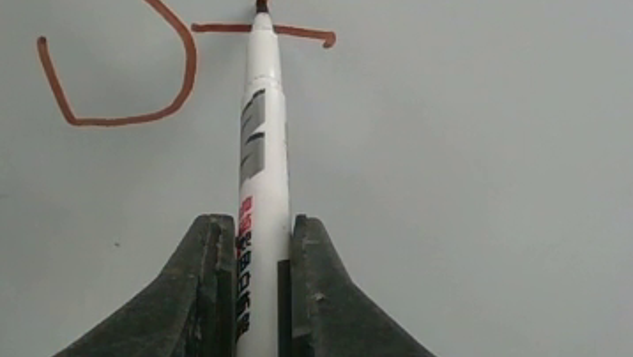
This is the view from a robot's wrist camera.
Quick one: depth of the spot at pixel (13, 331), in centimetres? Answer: About 26.2 centimetres.
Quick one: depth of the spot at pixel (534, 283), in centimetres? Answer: About 27.4 centimetres.
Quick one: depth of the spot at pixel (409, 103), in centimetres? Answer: About 22.0 centimetres.
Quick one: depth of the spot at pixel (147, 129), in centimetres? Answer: About 21.8 centimetres.
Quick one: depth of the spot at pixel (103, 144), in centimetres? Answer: About 21.9 centimetres.
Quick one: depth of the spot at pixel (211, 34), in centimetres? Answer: About 20.0 centimetres.
